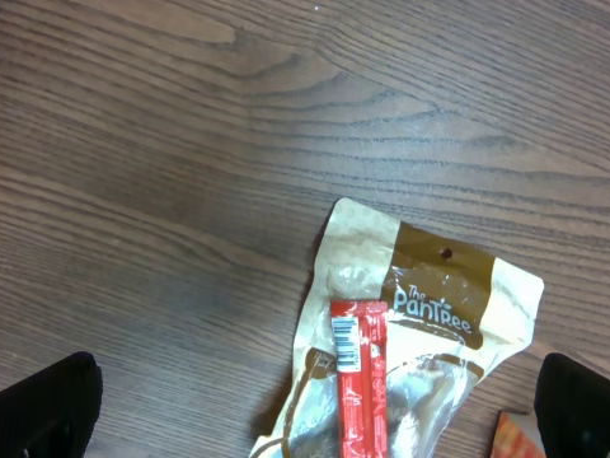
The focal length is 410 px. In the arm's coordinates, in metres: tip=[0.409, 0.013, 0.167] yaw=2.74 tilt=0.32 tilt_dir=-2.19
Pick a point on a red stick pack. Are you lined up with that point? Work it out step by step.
Red stick pack: pixel (357, 316)
Spot straight below the gripper: (291, 245)
Error right in the image ≈ 0.038 m
Error up in the image ≈ -0.036 m
Image right, in the arm's axes = (cos(yaw), sin(yaw)) = (cos(2.74), sin(2.74)) = (-0.920, 0.391)
Image up, in the arm's axes = (-sin(yaw), cos(yaw)) = (-0.391, -0.920)
Move = error right × image right + error up × image up = 0.038 × (-0.920, 0.391) + (-0.036) × (-0.391, -0.920) = (-0.021, 0.048) m
New position = tip + move = (0.409, 0.013) + (-0.021, 0.048) = (0.388, 0.061) m
Distance to move = √((-0.021)² + 0.048²) = 0.052 m
Lined up (within 0.02 m)? 0.052 ≥ 0.02, so no
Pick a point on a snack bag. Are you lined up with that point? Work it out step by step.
Snack bag: pixel (459, 297)
Spot straight below the gripper: (291, 245)
Error right in the image ≈ 0.104 m
Error up in the image ≈ -0.028 m
Image right, in the arm's axes = (cos(yaw), sin(yaw)) = (cos(2.74), sin(2.74)) = (-0.920, 0.391)
Image up, in the arm's axes = (-sin(yaw), cos(yaw)) = (-0.391, -0.920)
Move = error right × image right + error up × image up = 0.104 × (-0.920, 0.391) + (-0.028) × (-0.391, -0.920) = (-0.085, 0.066) m
New position = tip + move = (0.409, 0.013) + (-0.085, 0.066) = (0.324, 0.079) m
Distance to move = √((-0.085)² + 0.066²) = 0.108 m
Lined up (within 0.02 m)? 0.108 ≥ 0.02, so no
